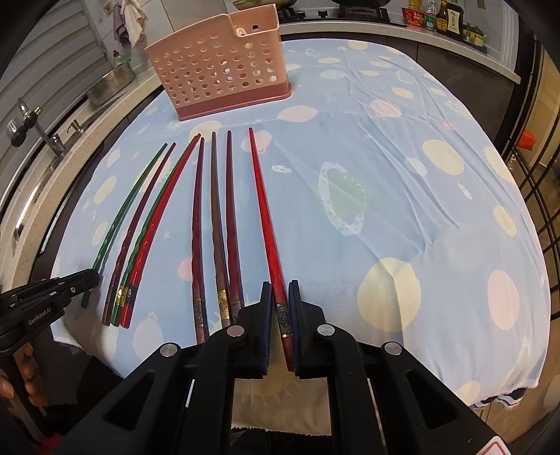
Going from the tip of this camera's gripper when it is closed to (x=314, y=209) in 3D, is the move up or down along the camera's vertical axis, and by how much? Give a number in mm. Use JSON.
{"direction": "up", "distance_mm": 56}

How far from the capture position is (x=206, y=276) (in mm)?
148

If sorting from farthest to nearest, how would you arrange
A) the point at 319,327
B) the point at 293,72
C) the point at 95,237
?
1. the point at 293,72
2. the point at 95,237
3. the point at 319,327

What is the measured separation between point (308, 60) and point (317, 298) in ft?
1.51

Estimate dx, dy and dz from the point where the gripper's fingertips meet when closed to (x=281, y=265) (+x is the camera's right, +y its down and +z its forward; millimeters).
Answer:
(-1, -17, 13)

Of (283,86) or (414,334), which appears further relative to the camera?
(283,86)

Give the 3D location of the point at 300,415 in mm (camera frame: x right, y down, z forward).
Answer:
(11, 105, 93)

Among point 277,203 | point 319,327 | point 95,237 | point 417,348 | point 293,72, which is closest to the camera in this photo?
point 319,327

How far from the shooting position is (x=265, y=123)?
9.05 inches

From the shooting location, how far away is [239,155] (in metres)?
0.21

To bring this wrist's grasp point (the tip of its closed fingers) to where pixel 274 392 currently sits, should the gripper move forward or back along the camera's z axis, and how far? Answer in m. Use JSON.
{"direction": "back", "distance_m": 0.027}

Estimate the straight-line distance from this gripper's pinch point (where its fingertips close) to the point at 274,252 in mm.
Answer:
31

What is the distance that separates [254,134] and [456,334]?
25.9 cm

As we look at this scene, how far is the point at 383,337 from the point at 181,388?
0.11 metres

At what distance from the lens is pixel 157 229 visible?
0.592 feet

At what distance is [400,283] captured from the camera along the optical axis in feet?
0.39

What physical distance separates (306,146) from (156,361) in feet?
0.66

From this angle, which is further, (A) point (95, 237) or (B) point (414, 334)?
(A) point (95, 237)

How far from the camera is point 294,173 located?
18.0 cm

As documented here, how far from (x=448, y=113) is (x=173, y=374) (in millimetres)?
373

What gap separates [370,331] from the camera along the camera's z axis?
0.363 feet

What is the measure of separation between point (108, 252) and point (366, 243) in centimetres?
25.2

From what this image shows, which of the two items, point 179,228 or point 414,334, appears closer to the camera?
point 414,334

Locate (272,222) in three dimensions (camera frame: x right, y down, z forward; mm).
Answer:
(-7, -10, 160)

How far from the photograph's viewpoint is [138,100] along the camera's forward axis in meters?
0.40

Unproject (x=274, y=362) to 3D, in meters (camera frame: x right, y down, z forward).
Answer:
(-0.004, 0.074, 0.112)

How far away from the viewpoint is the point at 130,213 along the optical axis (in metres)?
0.20
